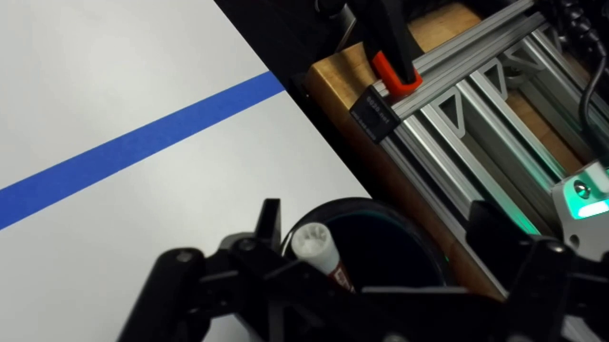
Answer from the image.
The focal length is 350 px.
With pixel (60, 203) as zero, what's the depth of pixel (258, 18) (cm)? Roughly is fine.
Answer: Close to 12 centimeters.
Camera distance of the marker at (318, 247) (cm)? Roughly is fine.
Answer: It's roughly 16 centimeters from the lens.
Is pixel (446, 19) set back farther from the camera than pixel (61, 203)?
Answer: yes
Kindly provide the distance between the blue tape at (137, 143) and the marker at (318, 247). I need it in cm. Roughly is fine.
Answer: 17 centimeters
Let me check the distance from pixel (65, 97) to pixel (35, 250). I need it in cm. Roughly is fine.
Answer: The distance is about 11 centimeters.
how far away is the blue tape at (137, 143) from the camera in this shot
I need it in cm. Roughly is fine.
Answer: The blue tape at (137, 143) sits about 26 centimeters away.
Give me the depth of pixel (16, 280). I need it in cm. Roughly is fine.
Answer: Somewhere near 20 centimeters.
